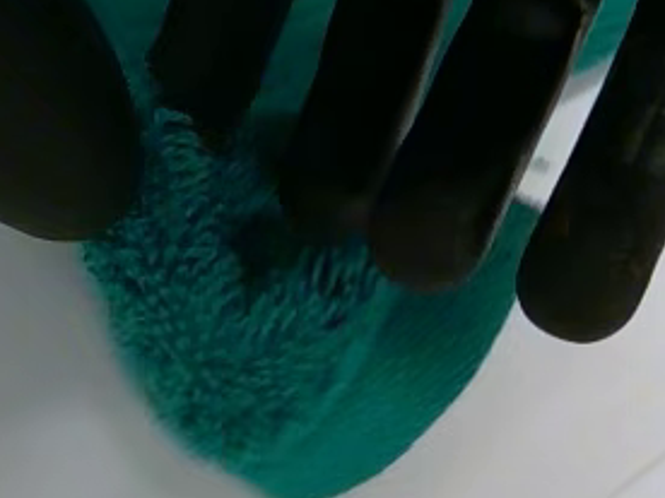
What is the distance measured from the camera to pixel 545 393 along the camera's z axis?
0.730 ft

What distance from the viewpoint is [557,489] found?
0.22 metres

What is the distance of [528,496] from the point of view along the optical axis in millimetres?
216

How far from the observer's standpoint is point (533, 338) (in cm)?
22.3

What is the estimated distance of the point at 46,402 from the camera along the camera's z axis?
0.17 m

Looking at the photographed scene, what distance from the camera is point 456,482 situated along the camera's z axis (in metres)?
0.21

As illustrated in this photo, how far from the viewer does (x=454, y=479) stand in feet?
0.68

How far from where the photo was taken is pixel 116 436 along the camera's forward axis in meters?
0.18

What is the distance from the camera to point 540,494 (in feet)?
0.71
